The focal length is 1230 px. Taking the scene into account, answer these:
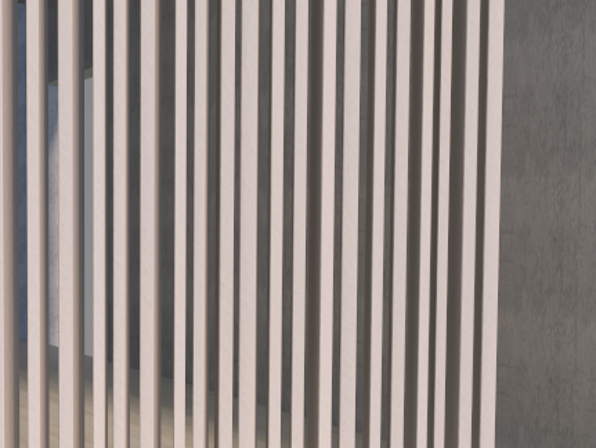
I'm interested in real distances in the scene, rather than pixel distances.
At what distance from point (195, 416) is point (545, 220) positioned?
11.4ft

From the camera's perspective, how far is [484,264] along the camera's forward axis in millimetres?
1361

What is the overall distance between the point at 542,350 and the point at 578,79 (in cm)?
96

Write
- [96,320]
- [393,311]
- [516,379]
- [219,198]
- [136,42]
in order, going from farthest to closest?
1. [136,42]
2. [516,379]
3. [393,311]
4. [219,198]
5. [96,320]

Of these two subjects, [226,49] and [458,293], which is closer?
[226,49]

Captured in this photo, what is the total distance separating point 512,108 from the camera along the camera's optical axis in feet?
15.4

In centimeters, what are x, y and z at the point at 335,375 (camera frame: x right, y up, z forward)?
(17, -71, 575)

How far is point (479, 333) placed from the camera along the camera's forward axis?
1.38 meters

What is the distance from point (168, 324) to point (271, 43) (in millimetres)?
6330

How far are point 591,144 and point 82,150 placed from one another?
3.38m

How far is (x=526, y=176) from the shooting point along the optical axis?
462 centimetres

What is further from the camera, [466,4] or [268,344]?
[466,4]

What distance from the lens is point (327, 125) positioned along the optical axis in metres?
1.26

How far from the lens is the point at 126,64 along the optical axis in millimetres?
1159

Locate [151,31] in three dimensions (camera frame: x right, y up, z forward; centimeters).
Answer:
(-14, 18, 116)

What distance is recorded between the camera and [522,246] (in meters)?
4.63

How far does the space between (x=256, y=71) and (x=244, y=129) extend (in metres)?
0.06

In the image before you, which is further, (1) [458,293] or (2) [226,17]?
(1) [458,293]

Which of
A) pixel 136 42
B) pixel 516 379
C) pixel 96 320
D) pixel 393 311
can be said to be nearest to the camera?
pixel 96 320

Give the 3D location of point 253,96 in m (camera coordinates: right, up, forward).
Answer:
(-0.04, 0.12, 1.22)

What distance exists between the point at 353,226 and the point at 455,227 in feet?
0.50

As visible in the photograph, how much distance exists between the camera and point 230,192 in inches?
47.4

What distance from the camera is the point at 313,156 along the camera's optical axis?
4.26 ft
